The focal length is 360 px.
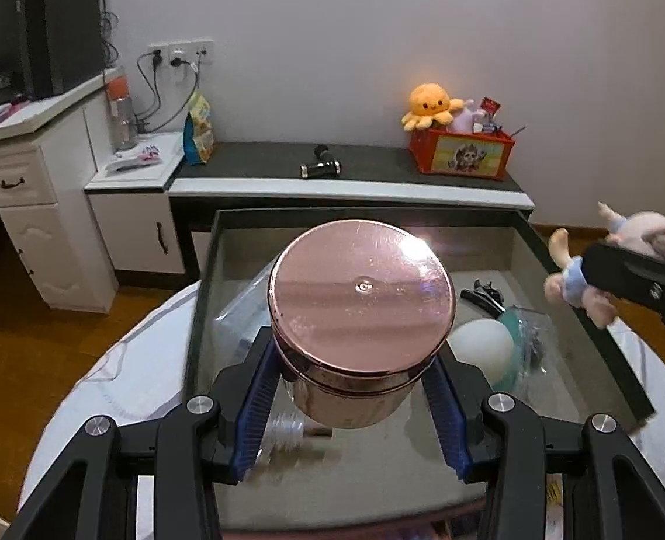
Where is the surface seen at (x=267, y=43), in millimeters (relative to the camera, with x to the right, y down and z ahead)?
(-227, -753, 1022)

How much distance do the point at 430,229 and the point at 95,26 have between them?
4.144ft

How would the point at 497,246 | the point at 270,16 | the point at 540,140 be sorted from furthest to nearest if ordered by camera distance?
the point at 540,140 → the point at 270,16 → the point at 497,246

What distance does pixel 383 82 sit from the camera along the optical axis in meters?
1.138

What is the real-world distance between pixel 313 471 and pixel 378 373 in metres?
0.152

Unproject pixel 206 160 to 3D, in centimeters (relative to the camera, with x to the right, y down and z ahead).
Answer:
(-42.7, -36.2, 112.0)

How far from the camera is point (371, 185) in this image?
1.058m

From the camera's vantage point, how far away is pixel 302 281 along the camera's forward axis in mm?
87

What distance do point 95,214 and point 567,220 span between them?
2.099 metres

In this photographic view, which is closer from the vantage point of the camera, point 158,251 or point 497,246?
point 497,246

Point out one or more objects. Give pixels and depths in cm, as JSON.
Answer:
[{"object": "shiny rose-gold round tin", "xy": [360, 302], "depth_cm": 8.3}]

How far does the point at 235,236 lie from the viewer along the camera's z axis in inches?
11.49

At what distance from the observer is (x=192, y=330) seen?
0.192 m

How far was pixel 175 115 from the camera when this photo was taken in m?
1.146

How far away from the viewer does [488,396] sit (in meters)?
0.078

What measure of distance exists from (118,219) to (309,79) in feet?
2.621

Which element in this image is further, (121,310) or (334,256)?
(121,310)

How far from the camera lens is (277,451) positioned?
196 mm
